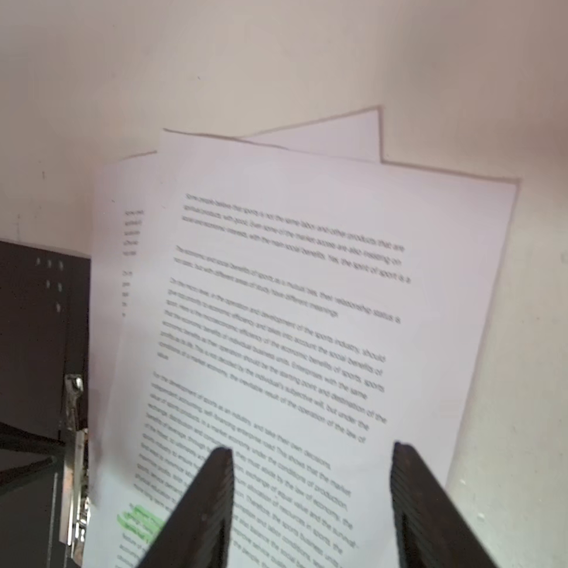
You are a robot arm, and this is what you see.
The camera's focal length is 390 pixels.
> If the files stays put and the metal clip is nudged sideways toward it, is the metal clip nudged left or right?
Right.
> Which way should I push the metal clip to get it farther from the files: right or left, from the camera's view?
Left.
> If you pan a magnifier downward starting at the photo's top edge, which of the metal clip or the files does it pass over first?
The files.
